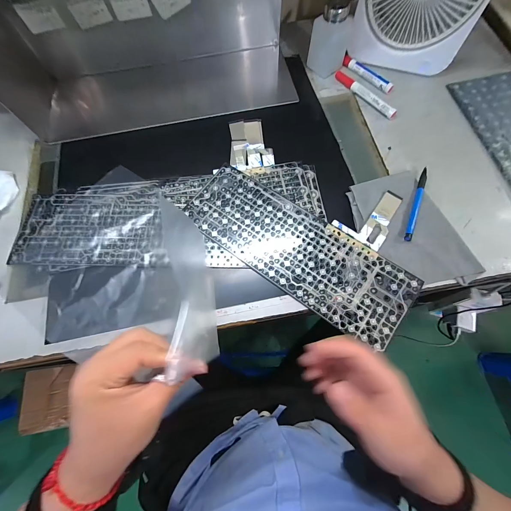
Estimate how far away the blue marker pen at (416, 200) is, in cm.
37.2
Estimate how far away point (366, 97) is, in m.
0.455
